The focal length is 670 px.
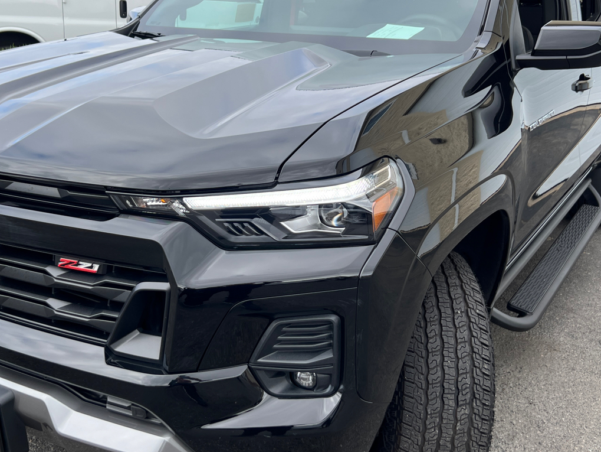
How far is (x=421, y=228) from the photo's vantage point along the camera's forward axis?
5.07 ft

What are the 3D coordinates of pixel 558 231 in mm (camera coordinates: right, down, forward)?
(1763, 35, 4805)

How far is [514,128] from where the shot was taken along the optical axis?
2168 mm

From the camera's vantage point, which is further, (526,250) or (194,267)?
(526,250)

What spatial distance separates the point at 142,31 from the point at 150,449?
1.99 meters

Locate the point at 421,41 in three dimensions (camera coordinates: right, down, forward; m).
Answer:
(0.40, -0.62, 2.28)

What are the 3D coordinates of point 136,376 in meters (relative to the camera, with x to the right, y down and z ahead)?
(-0.35, 0.32, 1.41)

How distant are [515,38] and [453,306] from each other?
3.45 ft

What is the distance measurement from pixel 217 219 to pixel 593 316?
269cm

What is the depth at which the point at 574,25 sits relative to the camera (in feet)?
7.37

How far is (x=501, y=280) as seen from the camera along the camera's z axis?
227cm

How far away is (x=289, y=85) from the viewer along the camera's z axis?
1819mm

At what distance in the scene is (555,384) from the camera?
2.84m

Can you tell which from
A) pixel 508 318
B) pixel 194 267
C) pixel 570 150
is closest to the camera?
pixel 194 267

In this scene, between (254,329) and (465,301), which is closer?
(254,329)

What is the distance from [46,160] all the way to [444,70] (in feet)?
3.59

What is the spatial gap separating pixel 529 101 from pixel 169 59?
1.21m

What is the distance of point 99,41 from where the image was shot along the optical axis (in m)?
2.62

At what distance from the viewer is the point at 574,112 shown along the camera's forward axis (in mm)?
2955

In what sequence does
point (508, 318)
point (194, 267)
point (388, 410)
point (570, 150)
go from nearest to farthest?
point (194, 267) → point (388, 410) → point (508, 318) → point (570, 150)

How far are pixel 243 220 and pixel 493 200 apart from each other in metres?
0.88

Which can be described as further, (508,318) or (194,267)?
(508,318)

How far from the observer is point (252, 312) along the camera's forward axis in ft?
4.52
